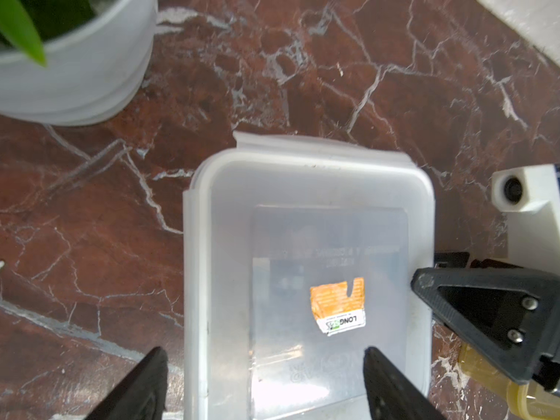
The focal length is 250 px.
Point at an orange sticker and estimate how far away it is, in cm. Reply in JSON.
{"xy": [337, 303], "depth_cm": 17.2}
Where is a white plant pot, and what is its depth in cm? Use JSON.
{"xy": [41, 77], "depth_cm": 8.3}
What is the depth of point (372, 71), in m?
0.262
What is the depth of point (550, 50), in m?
0.383
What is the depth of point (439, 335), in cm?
30.8
